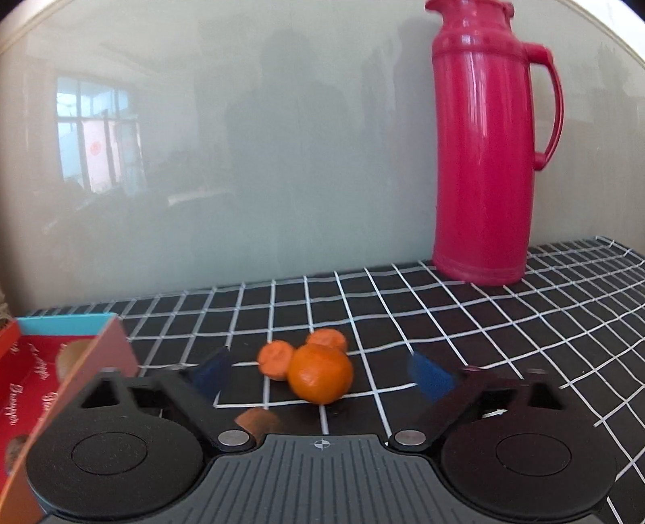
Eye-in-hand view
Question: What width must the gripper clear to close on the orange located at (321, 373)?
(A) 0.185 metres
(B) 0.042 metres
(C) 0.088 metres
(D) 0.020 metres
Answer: B

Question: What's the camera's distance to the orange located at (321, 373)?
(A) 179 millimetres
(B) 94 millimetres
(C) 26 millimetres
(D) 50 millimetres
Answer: A

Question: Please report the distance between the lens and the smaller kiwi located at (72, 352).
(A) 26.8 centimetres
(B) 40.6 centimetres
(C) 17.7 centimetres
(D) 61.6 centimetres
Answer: C

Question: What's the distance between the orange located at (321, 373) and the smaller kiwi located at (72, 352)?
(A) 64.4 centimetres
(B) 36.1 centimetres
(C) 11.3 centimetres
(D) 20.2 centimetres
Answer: D

